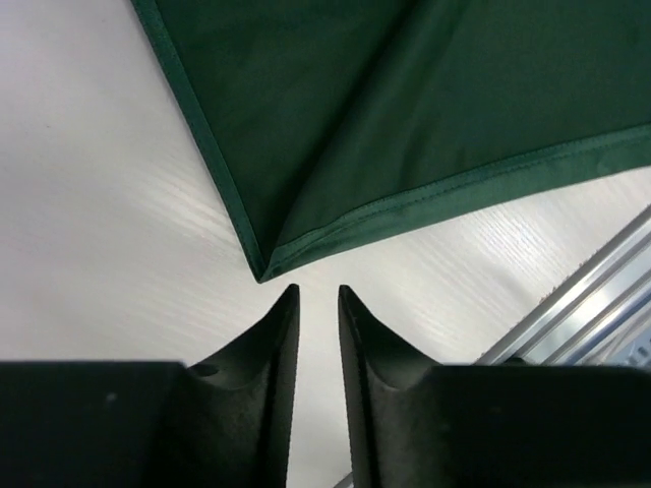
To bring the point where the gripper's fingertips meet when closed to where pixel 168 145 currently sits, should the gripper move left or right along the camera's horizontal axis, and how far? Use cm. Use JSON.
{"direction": "left", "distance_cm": 6.3}

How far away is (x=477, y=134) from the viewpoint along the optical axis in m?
0.189

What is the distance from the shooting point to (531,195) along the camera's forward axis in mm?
219

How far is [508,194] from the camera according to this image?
203 mm

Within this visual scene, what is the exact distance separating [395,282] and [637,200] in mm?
155

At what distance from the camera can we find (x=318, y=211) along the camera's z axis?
192 millimetres

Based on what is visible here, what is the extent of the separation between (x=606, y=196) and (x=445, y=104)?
0.413 ft

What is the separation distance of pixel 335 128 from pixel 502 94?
80mm

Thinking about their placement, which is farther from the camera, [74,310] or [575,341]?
[575,341]

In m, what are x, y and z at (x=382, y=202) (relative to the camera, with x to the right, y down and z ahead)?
(0.027, -0.021, 0.194)

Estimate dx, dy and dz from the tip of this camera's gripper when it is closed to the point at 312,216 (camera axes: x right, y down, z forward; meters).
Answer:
(-0.003, -0.033, 0.043)

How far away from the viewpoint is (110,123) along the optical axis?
15.9 cm

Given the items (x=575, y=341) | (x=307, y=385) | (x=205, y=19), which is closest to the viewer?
(x=205, y=19)

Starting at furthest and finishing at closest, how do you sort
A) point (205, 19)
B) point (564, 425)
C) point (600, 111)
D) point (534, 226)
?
point (534, 226) > point (600, 111) > point (205, 19) > point (564, 425)

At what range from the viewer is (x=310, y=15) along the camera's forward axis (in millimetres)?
154

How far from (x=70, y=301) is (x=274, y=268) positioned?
99 mm

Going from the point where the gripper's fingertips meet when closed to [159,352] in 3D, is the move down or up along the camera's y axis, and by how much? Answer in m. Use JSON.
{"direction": "down", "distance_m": 0.039}

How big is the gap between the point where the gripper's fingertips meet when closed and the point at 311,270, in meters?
0.063

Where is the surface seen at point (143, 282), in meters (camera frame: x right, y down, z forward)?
(-0.089, 0.018, 0.194)

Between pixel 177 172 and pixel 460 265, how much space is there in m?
0.160

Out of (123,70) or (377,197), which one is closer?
(123,70)

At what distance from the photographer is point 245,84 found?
0.161m

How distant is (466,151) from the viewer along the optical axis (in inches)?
7.55

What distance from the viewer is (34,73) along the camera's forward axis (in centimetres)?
14.6

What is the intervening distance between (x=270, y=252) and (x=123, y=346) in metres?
0.094

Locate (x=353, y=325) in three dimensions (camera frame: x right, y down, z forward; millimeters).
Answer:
(7, 21, 103)
